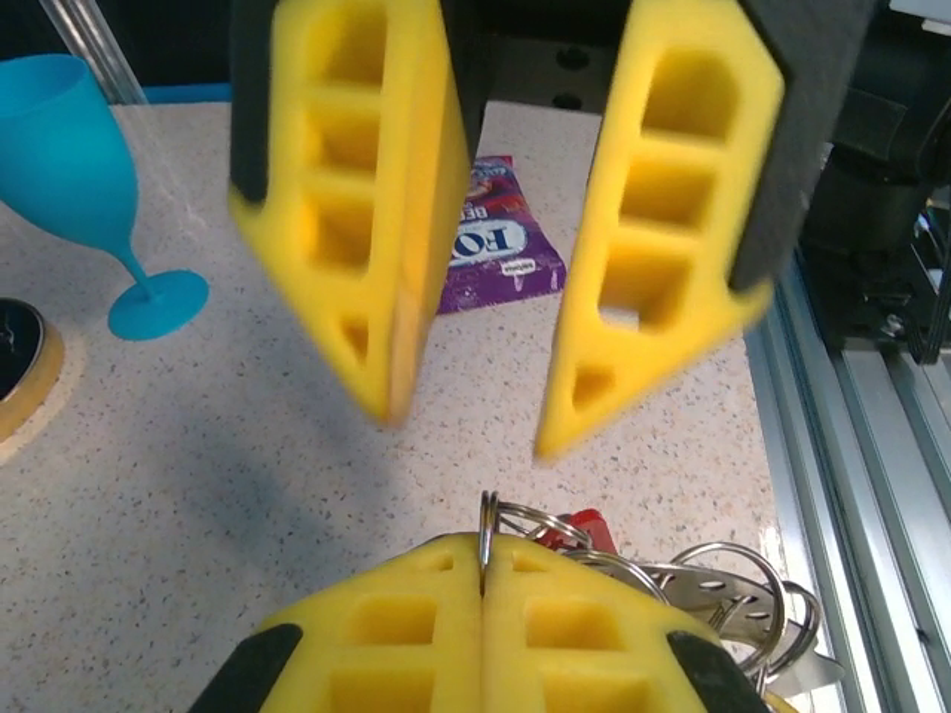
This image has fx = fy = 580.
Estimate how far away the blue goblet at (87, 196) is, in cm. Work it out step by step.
Real span: about 6.5 cm
Endpoints: (36, 225), (136, 170)
Span in the image = sqrt((136 - 36)^2 + (225 - 170)^2) = 114 px
Distance from the camera = focal length * real span / span in the image = 580 * 6.5 / 114 = 33.1 cm
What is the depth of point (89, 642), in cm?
27.5
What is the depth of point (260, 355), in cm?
38.9
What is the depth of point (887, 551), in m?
0.27
